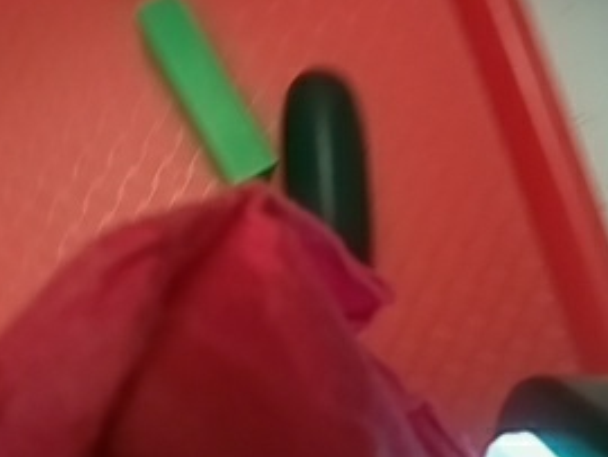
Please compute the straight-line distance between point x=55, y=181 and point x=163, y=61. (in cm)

approximately 5.6 cm

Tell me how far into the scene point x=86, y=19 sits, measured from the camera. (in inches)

approximately 9.8 in

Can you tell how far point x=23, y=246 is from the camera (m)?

approximately 0.242 m

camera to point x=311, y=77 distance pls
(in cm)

approximately 23.8 cm

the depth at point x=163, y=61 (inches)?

approximately 9.0 in

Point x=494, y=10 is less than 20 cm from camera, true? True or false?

false

